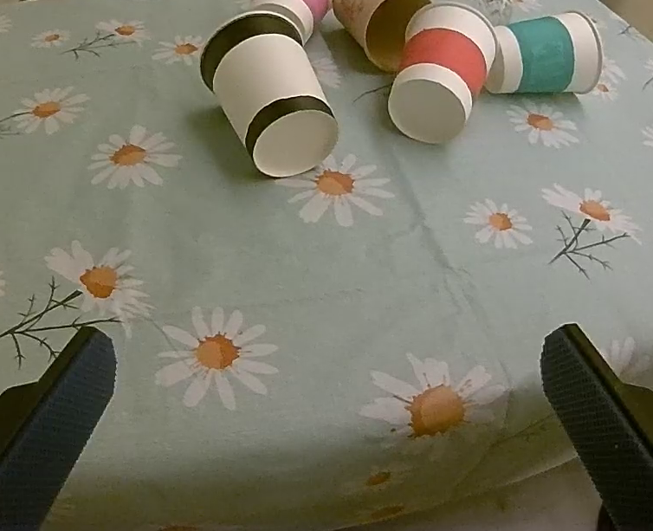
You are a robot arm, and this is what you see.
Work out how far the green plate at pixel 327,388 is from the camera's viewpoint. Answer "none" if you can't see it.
none
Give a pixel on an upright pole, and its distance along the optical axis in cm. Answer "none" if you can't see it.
none
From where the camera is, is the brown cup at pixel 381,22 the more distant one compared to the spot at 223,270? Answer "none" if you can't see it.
Yes
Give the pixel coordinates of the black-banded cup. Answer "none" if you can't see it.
268,97
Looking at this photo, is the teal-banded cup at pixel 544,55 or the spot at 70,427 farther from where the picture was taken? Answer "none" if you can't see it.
The teal-banded cup at pixel 544,55
